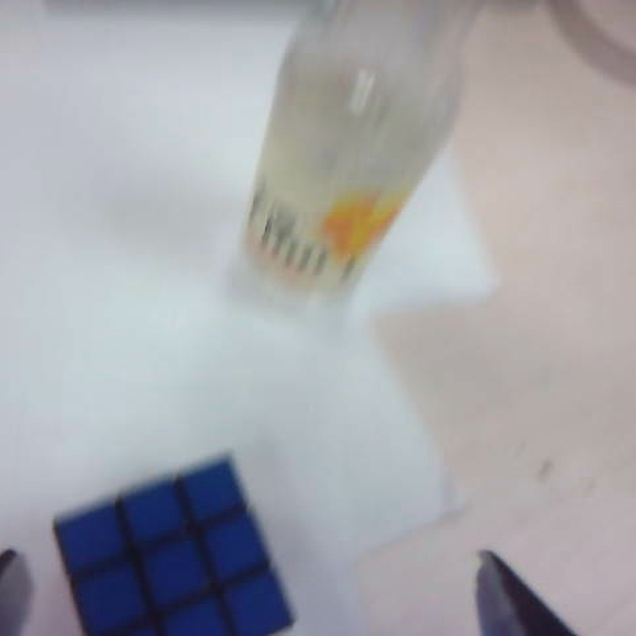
Does the bottle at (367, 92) sit on the left-hand side of the gripper in this picture? True or false?

False

Tell me how much farther the gripper must advance to line up with the bottle. In m, please. Round it.

0.13 m

Determine the vertical component, in the gripper camera image, of the bottle's offset from the gripper's pointing line. In m, please. Round it.

Up: 0.05 m

